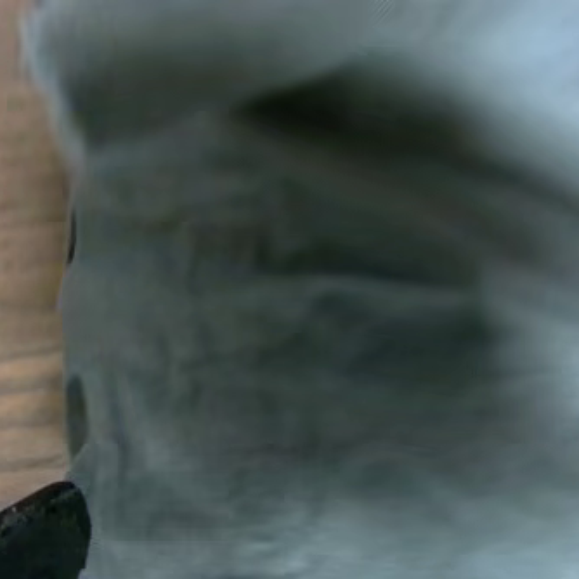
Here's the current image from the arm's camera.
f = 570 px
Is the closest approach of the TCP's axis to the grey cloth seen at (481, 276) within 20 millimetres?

No

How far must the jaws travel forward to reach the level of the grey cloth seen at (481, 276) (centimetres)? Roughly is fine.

Roughly 8 centimetres

